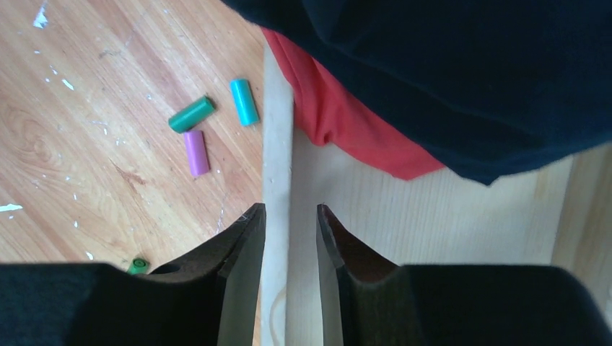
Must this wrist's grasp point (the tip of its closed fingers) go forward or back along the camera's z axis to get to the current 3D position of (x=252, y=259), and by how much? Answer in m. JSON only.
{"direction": "back", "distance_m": 0.042}

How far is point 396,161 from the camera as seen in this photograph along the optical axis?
202 millimetres

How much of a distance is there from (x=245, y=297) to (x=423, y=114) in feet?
0.365

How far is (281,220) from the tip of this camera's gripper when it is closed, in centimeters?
2.9

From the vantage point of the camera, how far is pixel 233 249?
3.53 inches

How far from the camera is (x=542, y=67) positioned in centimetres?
11.4

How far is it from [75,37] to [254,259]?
0.656 ft

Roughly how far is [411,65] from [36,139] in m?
0.248

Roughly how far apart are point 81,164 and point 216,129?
0.329 feet

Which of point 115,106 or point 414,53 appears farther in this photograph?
point 115,106

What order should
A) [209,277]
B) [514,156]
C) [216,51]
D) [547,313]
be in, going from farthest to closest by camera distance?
[216,51]
[514,156]
[209,277]
[547,313]

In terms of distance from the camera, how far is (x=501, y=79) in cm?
11.6

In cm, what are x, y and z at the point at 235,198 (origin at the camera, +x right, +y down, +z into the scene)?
(-4.9, 2.0, 22.7)

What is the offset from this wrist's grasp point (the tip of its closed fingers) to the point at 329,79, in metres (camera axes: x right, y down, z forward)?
(0.019, -0.066, 0.008)

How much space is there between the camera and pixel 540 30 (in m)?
0.105

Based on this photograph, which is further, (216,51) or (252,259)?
(216,51)

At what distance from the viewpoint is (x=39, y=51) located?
0.667ft

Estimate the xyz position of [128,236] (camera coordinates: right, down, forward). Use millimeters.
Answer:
(-131, 49, 230)

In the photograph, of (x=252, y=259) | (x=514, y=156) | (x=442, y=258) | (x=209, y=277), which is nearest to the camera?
(x=209, y=277)

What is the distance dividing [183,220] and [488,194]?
0.741ft

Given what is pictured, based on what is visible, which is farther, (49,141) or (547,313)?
(49,141)

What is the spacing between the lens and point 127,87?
0.209 meters

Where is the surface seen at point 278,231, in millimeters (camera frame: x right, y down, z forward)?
(-14, 34, 177)

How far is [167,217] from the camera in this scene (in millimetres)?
228

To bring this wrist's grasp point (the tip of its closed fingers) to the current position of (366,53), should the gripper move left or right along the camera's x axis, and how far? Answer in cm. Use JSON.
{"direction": "right", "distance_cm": 2.9}

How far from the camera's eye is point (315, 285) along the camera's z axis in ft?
0.780

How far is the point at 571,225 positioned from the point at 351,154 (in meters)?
0.172
